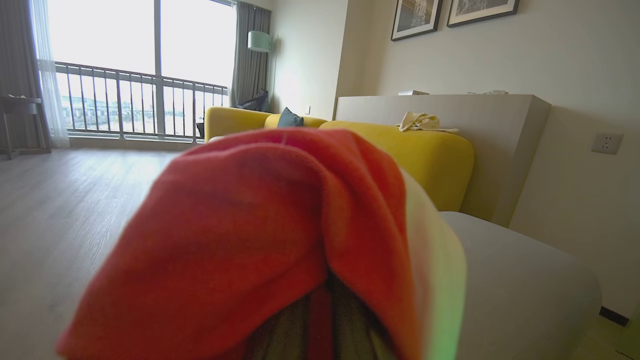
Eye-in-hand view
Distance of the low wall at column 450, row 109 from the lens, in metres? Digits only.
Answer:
1.266
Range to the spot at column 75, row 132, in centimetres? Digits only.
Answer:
270.3
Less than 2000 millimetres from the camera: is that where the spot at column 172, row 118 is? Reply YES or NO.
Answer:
NO.
